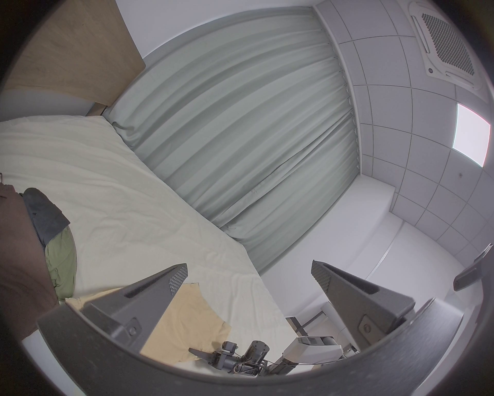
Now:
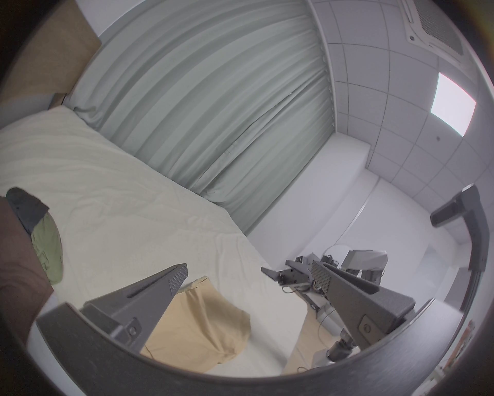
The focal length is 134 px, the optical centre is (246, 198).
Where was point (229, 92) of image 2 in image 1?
[261, 134]
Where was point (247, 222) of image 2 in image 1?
[264, 260]
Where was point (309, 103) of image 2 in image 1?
[336, 146]
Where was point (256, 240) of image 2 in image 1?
[270, 282]
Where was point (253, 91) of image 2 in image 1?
[283, 134]
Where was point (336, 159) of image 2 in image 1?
[361, 203]
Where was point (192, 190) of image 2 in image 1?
[214, 223]
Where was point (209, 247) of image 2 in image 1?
[224, 288]
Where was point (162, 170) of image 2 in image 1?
[189, 199]
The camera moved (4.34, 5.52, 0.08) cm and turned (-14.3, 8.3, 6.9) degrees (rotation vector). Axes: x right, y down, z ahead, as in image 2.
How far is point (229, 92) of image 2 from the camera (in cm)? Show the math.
Match in image 1: (261, 134)
Lens distortion: too large to triangulate
Depth by eye ≈ 98.2 cm
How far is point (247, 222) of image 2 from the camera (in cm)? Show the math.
Match in image 1: (264, 260)
Lens distortion: small
Corrected for the turn = (264, 260) rotated by (14.3, -8.3, -6.9) degrees = (249, 221)
Shift in x = 249 − 247 = 2 px, too small to triangulate
Depth by eye ≈ 216.3 cm
